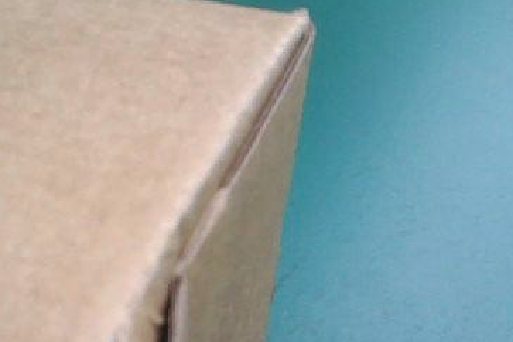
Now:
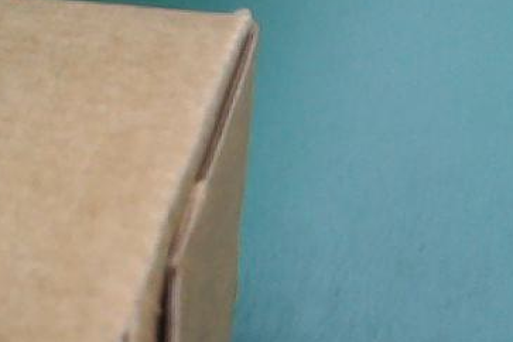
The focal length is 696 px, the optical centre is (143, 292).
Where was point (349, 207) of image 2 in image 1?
[465, 297]
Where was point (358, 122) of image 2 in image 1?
[481, 222]
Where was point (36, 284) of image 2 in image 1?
moved
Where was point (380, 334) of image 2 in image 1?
out of view
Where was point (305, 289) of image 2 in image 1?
out of view
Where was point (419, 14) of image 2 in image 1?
out of view
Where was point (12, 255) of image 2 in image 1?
moved
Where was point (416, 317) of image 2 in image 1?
out of view
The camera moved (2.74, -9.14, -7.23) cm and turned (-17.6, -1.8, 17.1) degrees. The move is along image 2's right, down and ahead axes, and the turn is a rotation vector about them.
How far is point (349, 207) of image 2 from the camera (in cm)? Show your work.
Same point in image 1: (465, 297)
Lens distortion: small
Without the rotation = (465, 297) rotated by (17.6, 1.8, -17.1) degrees = (468, -31)
Parallax in y = -31 - 207 = -238 px
Pixels from centre = -31 - 292 = -323 px
Depth = (focal length * move down - pixels from centre * move ahead) / parallax = (696 * (-9.14) - (-323) * (-7.23)) / (-238) = (-6361.44 - 2335.29) / (-238) = -8696.73 / (-238) = 36.5 cm
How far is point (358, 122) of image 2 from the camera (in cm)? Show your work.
Same point in image 1: (481, 222)
Lens distortion: small
Without the rotation = (481, 222) rotated by (17.6, 1.8, -17.1) degrees = (472, -126)
Parallax in y = -126 - 122 = -248 px
Pixels from centre = -126 - 292 = -418 px
Depth = (focal length * move down - pixels from centre * move ahead) / parallax = (696 * (-9.14) - (-418) * (-7.23)) / (-248) = (-6361.44 - 3022.14) / (-248) = -9383.58 / (-248) = 37.8 cm
